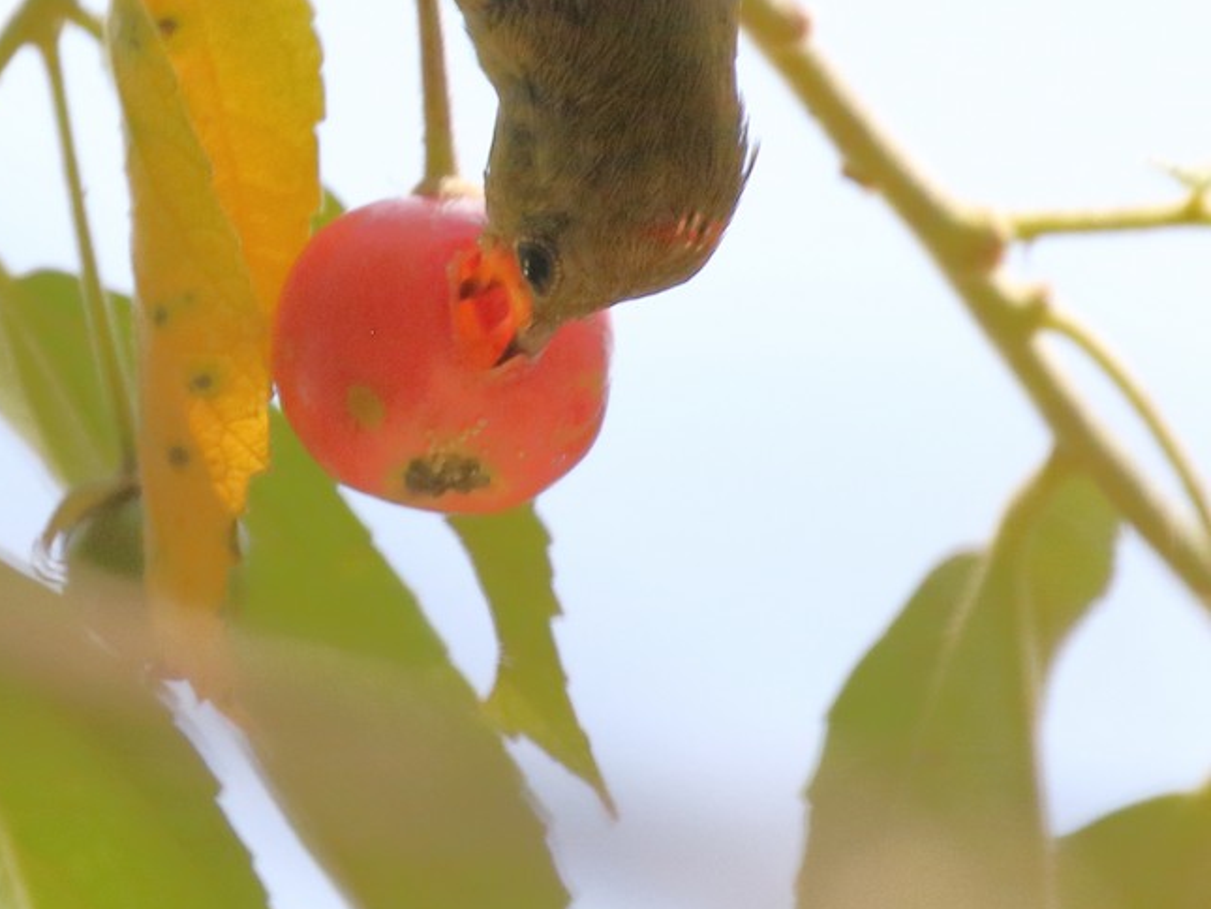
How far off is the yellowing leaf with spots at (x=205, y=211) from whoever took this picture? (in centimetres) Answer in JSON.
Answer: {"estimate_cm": 18.9}
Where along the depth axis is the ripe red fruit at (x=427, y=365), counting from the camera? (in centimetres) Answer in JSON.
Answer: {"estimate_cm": 20.5}
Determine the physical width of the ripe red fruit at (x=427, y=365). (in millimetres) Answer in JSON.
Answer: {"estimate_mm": 19}
